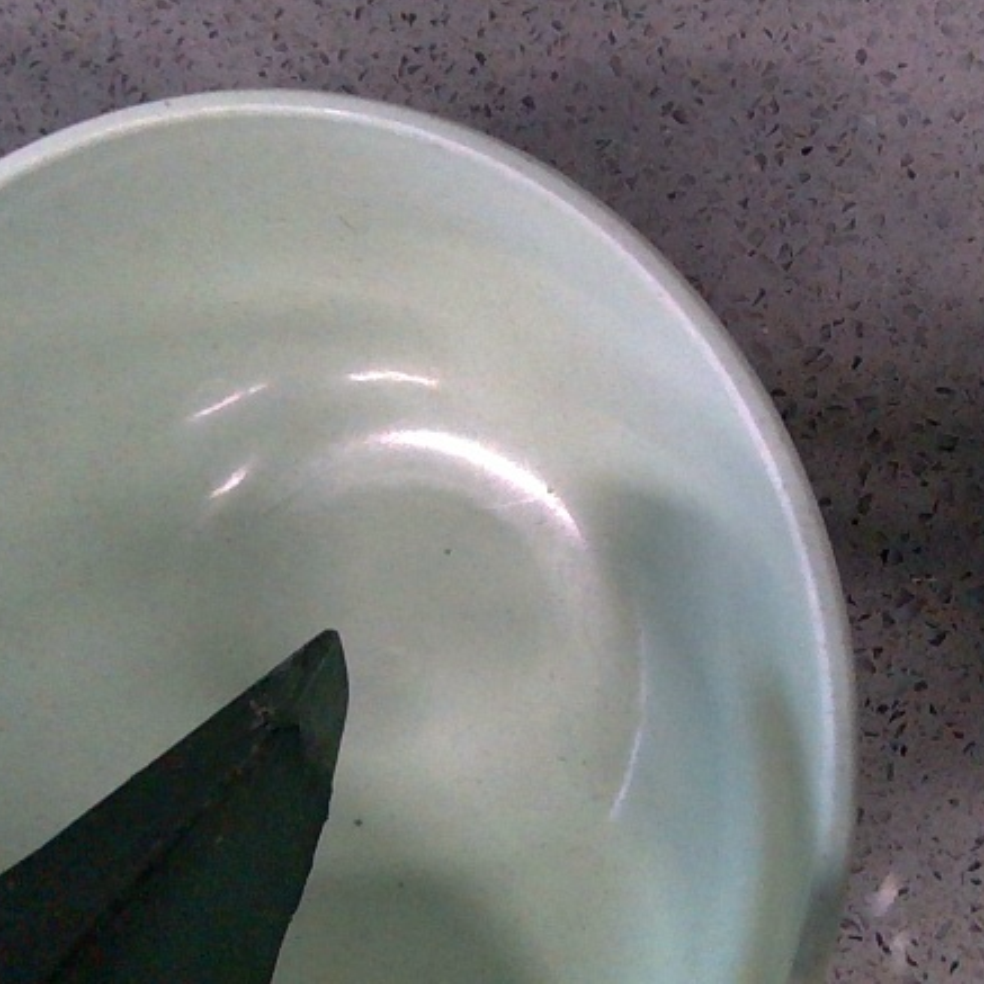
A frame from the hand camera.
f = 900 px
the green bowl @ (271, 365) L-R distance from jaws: 6.1 centimetres left
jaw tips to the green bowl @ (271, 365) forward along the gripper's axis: 4.9 centimetres
